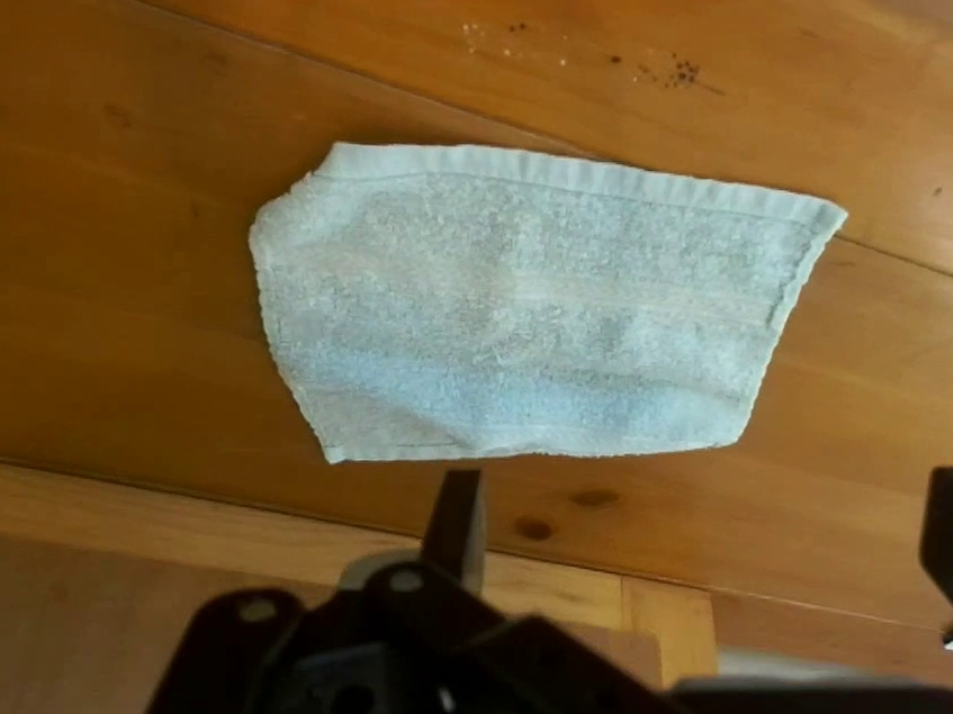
- Grasp planning: width of the light blue-grey towel? Reply in plain English.
- For the light blue-grey towel, the width is 24 centimeters.
- What distance separates the light blue-grey towel from the camera? Reply in plain English.
- From the viewpoint of this photo, the light blue-grey towel is 38 centimeters away.
